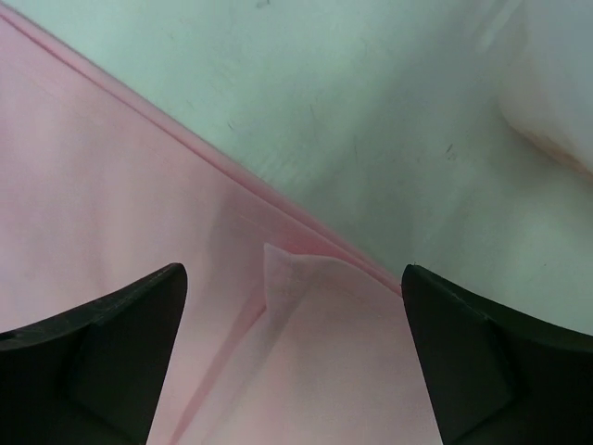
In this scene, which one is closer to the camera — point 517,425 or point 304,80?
point 517,425

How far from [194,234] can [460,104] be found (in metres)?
0.135

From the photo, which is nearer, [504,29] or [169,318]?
[169,318]

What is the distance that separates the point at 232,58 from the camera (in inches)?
6.42

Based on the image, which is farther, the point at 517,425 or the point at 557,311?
the point at 557,311

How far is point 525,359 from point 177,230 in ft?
0.485

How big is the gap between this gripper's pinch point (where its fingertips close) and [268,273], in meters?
0.028

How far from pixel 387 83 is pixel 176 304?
5.04 inches

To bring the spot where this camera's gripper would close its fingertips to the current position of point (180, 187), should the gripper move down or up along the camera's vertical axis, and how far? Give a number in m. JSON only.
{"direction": "up", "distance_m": 0.035}

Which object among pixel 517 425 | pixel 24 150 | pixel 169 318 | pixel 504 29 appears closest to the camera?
pixel 517 425

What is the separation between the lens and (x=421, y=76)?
0.521 feet

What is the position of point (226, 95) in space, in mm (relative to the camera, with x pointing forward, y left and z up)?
(165, 31, 57)

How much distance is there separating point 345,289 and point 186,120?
0.108m

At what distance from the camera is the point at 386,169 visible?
0.541ft

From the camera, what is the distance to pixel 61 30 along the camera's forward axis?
0.166 metres

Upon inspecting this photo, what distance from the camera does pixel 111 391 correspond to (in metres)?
0.091

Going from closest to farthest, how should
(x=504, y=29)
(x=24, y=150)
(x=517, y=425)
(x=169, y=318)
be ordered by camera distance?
(x=517, y=425) → (x=169, y=318) → (x=504, y=29) → (x=24, y=150)

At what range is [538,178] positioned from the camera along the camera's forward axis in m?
0.161

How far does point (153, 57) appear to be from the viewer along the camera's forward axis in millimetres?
165

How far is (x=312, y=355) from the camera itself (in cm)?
17.9

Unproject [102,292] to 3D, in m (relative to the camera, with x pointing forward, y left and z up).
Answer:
(0.181, 0.096, -0.036)

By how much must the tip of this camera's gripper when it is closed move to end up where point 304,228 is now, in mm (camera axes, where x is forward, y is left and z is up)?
(22, -7, 15)

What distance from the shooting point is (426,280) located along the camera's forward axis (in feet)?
0.397

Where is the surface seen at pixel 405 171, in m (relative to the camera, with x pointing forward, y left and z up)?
(0.165, -0.050, 0.022)

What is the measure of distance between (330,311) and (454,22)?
14.0 centimetres

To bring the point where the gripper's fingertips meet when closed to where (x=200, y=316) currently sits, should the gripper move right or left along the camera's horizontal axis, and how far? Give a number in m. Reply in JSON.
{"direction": "left", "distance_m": 0.043}

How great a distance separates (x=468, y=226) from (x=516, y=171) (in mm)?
32
